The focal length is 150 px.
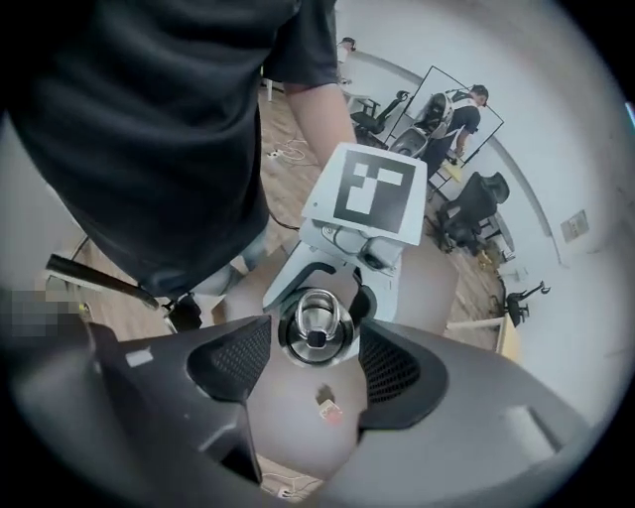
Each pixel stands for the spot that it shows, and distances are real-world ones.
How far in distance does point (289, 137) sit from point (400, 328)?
9.036 feet

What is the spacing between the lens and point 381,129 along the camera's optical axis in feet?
6.984

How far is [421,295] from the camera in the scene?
570 mm

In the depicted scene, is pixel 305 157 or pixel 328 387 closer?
pixel 328 387

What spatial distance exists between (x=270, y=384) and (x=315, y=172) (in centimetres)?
206.9

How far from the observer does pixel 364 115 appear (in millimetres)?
2123

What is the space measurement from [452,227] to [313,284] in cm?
180.1

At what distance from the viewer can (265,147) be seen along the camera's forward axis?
73.39 inches

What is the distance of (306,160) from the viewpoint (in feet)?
6.250

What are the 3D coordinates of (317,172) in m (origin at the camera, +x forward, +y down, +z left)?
(1.857, -1.015, -0.031)

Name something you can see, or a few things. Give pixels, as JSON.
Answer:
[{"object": "lid", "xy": [316, 326]}]

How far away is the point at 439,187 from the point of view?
90.20 inches

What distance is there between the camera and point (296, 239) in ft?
1.820

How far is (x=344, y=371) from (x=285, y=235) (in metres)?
1.256

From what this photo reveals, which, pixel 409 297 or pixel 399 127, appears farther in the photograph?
pixel 399 127

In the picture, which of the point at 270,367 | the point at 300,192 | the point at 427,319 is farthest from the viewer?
the point at 300,192

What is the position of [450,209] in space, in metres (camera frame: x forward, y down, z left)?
(1.341, -0.445, -1.558)

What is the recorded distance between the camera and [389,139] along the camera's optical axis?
235.0 centimetres
